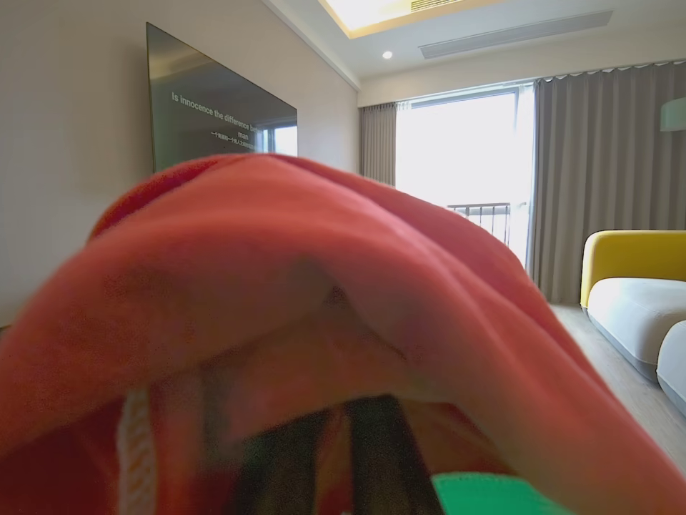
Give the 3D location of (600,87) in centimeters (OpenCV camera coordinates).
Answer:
(208.6, -137.5, 286.3)

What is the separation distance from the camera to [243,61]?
2.130 metres

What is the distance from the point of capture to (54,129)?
1.235m

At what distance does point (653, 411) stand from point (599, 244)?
1.408m

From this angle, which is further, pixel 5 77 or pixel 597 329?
pixel 597 329

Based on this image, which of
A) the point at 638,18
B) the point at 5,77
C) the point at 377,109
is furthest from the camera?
the point at 377,109

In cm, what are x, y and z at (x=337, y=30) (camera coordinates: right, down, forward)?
(-4.3, -179.6, 277.3)

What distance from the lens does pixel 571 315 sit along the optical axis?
8.121 feet

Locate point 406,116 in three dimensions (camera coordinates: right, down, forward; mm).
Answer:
(635, -1413, 3577)

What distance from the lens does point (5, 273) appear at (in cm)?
111.2

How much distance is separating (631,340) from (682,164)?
6.967ft

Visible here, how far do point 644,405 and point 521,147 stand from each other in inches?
102.30

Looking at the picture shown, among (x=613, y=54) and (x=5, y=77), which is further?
(x=613, y=54)

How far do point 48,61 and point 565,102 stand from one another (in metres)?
3.471

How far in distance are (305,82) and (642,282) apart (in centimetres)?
252.4

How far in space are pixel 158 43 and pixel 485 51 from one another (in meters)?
2.663

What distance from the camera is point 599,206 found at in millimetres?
2955

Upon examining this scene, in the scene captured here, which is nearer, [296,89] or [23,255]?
[23,255]

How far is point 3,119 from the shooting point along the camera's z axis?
1.095m

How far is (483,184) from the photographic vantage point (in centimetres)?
344.9

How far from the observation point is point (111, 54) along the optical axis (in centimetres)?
141.5

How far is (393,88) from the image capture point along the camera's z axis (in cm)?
340.4

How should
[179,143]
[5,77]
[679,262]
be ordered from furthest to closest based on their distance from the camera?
[679,262] → [179,143] → [5,77]
